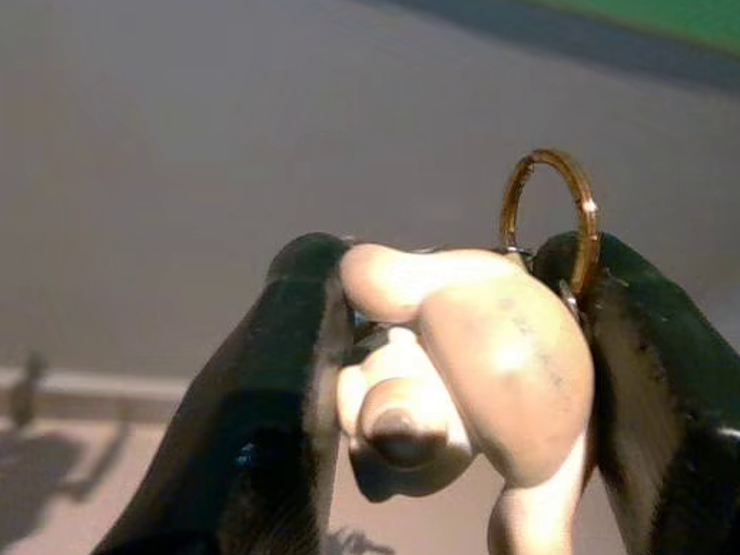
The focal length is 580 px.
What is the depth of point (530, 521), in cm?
7.1
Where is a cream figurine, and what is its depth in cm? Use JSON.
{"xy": [483, 366], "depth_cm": 6.8}
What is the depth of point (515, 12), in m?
0.316
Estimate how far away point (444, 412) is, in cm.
7.1
